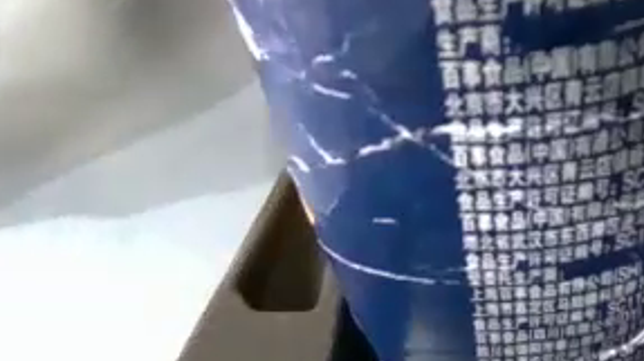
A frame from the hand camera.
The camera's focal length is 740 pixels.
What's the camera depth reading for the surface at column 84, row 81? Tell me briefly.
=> 0.270 m or so.
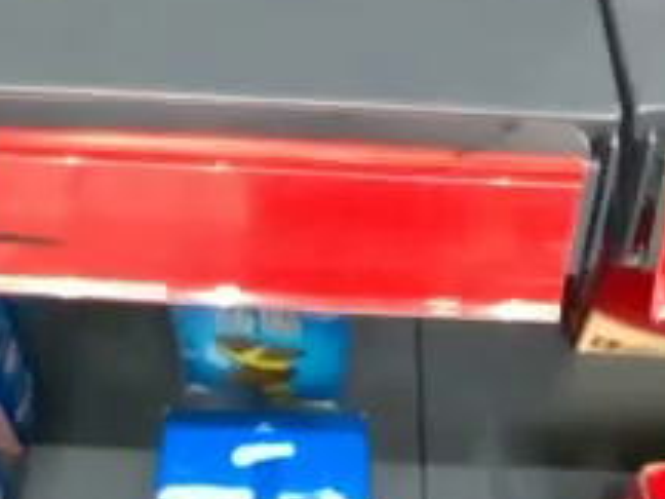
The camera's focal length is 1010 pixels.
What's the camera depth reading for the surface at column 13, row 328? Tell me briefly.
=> 0.565 m or so.
